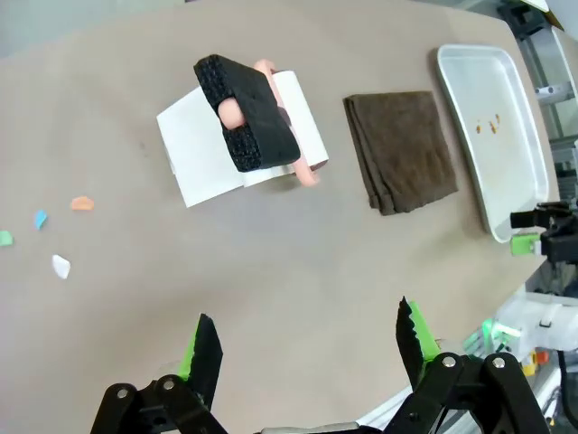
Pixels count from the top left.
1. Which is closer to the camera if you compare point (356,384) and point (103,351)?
Point (103,351).
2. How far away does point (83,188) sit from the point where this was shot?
0.281 meters.
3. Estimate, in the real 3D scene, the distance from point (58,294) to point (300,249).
0.275 meters.
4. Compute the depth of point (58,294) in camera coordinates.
0.270 meters.
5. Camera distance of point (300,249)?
0.378 meters.
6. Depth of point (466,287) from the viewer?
0.505 meters.
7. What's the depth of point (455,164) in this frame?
0.490 meters.
